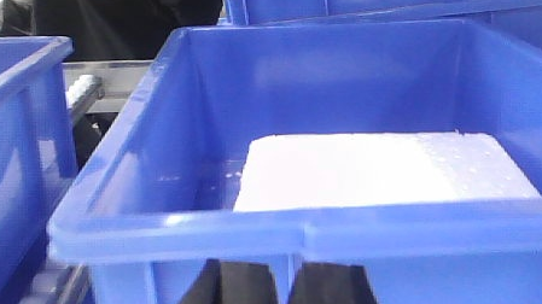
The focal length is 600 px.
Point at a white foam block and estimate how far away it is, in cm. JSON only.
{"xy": [388, 168], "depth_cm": 52.5}
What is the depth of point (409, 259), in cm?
27.3
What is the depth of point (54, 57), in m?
0.60
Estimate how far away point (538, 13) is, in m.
0.68
